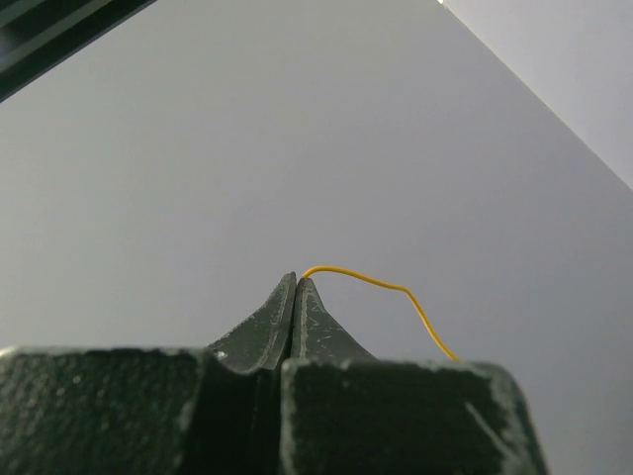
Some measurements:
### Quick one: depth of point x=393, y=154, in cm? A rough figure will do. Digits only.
71

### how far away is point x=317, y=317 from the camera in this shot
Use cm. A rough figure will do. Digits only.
10

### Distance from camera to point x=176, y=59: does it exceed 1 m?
no

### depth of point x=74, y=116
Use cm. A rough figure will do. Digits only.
65

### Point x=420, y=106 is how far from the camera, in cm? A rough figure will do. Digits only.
73

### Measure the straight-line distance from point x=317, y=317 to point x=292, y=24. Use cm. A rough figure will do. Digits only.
77

